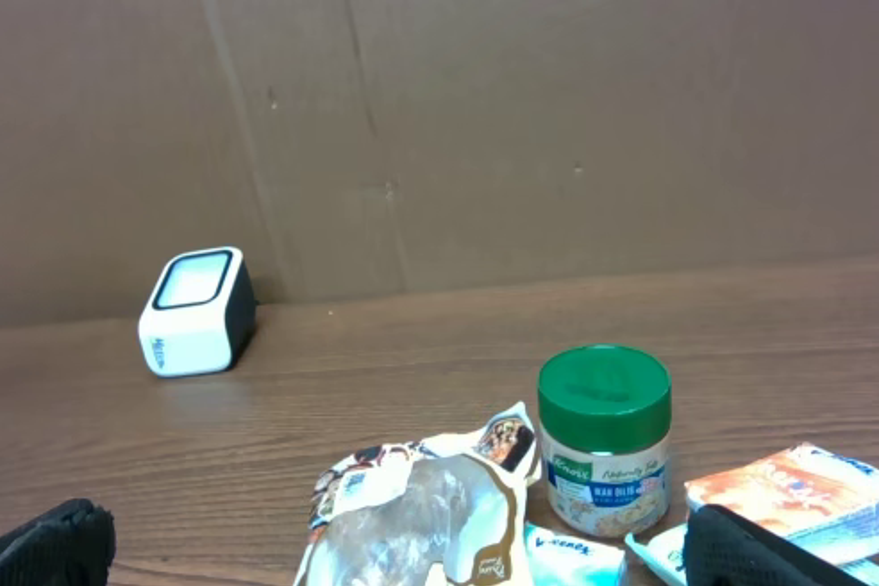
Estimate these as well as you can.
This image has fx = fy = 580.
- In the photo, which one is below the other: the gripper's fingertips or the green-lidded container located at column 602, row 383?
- the gripper's fingertips
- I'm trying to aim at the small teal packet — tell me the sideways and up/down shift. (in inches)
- right: 3.0 inches and down: 5.5 inches
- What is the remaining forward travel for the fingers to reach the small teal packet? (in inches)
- 4.6 inches
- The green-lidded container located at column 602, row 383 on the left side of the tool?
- no
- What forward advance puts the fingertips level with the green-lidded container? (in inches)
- 7.1 inches
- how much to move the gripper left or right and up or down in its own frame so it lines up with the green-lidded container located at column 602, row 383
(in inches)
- right: 3.8 inches and down: 3.1 inches
